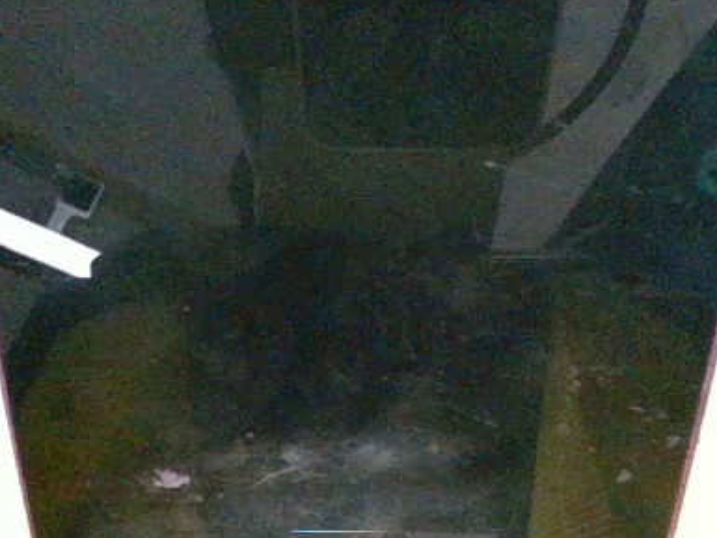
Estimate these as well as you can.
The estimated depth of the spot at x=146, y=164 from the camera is 67 mm.
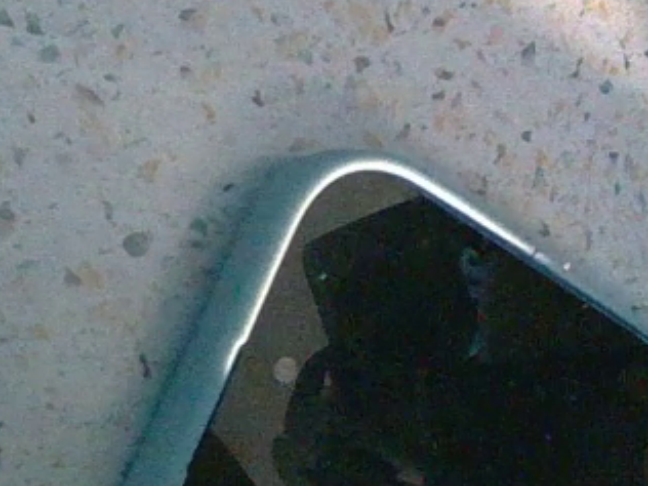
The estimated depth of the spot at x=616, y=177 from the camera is 143 mm.
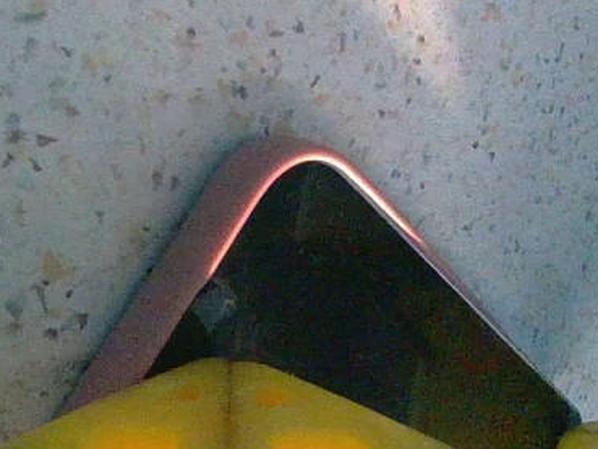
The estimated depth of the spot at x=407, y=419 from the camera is 139 mm.
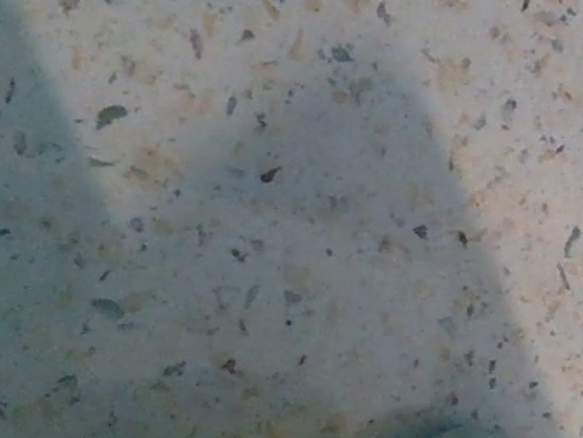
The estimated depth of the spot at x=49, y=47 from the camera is 90 mm.
